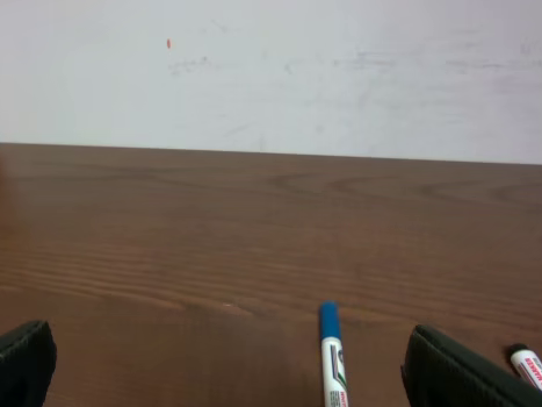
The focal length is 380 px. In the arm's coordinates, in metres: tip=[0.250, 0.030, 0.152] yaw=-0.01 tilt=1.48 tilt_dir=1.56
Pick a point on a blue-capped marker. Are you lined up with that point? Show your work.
Blue-capped marker: at (334, 377)
Where the gripper would land, going straight down: below the image
Gap right in the image ≈ 0.070 m
Gap up in the image ≈ 0.092 m
Image right, in the arm's axes = (cos(yaw), sin(yaw)) = (cos(-0.01), sin(-0.01)) = (1.000, -0.010)
Image up, in the arm's axes = (-sin(yaw), cos(yaw)) = (0.010, 1.000)
Move = gap right × image right + gap up × image up = 0.070 × (1.000, -0.010) + 0.092 × (0.010, 1.000) = (0.071, 0.091) m
New position = tip + move = (0.250, 0.030) + (0.071, 0.091) = (0.321, 0.121) m
Distance to move = √(0.071² + 0.091²) = 0.115 m
Lined up (within 0.02 m)? 0.115 ≥ 0.02, so no
